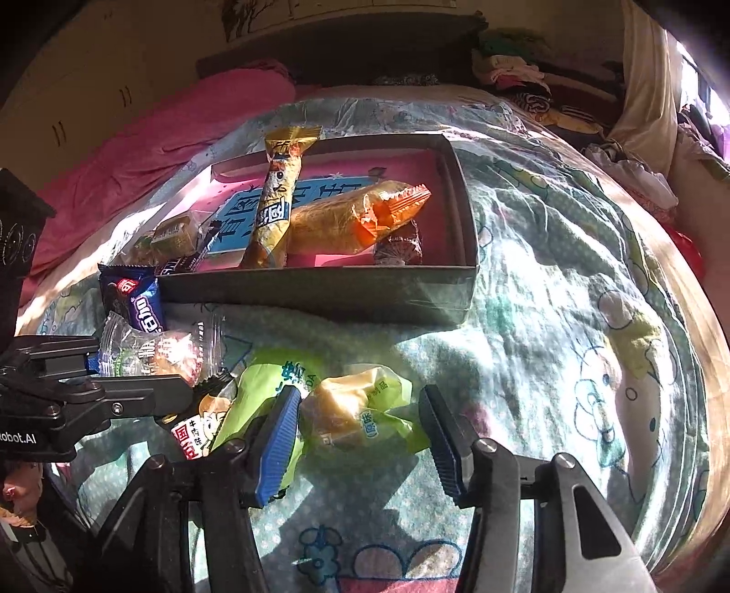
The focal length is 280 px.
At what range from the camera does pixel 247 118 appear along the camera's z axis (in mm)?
652

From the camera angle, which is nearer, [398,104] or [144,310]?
[144,310]

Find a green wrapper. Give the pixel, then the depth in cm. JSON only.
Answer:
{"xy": [356, 410], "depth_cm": 10.5}

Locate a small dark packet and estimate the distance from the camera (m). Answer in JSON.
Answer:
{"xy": [200, 433], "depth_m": 0.103}

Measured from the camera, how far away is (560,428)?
97 mm

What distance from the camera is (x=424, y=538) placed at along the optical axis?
0.271 feet

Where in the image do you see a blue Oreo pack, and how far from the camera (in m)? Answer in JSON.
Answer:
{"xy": [136, 297], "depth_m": 0.128}

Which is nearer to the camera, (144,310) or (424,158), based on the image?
(144,310)

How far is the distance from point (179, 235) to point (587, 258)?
29.8 cm

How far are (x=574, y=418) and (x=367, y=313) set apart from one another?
4.65 inches

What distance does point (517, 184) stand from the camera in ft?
0.703

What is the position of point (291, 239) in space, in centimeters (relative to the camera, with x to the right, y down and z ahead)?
(-4.2, -4.7, 15.9)

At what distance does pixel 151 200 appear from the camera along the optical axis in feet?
1.118

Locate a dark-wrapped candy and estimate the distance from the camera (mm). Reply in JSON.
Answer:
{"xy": [397, 246], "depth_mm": 133}

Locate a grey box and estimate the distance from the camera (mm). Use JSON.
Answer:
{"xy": [319, 292], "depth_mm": 136}

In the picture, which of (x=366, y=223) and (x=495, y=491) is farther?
(x=366, y=223)

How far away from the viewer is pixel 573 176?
0.771 ft

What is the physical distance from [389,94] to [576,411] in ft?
3.786

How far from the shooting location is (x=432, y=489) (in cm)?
9.4

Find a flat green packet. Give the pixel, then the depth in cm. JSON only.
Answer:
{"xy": [269, 388], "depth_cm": 12.2}

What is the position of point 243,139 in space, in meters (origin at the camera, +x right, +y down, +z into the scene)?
(-0.266, -0.406, 0.497)

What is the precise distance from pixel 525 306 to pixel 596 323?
0.055 metres

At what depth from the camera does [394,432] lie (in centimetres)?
10.3
